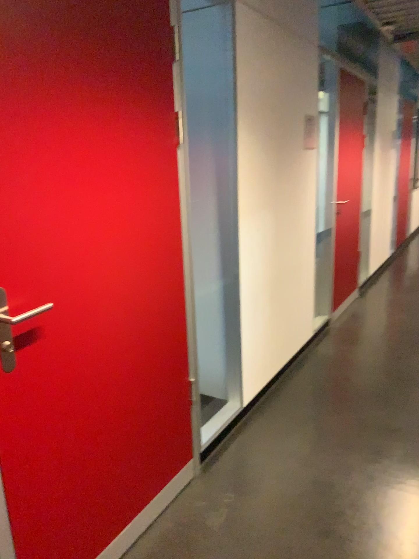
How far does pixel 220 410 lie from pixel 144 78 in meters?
1.80

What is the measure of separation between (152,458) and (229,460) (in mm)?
545

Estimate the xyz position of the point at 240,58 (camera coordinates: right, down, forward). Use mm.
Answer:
(151, -1026, 2236)

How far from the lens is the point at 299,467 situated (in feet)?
7.28

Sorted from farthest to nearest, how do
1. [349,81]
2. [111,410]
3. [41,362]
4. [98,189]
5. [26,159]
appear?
[349,81] > [111,410] > [98,189] > [41,362] > [26,159]

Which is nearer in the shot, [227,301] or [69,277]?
[69,277]

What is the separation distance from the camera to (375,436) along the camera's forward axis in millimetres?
2441

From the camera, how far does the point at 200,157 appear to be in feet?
8.05

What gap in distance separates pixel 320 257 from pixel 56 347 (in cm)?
267

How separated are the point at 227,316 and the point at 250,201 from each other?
2.08 feet

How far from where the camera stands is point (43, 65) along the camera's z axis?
1.26m

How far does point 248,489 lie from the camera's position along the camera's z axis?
2088 mm

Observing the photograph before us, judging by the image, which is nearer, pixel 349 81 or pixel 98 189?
pixel 98 189

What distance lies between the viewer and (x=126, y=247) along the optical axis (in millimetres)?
1632

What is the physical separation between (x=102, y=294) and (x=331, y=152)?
273 cm

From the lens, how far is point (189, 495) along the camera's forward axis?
207 cm

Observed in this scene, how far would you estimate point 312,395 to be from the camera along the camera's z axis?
2893mm

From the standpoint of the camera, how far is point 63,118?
133 cm

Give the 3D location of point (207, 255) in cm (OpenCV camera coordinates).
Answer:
(-1, -10, 257)

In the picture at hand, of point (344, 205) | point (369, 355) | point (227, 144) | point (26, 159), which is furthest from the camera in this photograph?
point (344, 205)

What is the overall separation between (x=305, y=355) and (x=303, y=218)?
103cm

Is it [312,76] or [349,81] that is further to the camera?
[349,81]

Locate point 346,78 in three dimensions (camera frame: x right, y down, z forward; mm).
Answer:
(1136, -1597, 3834)
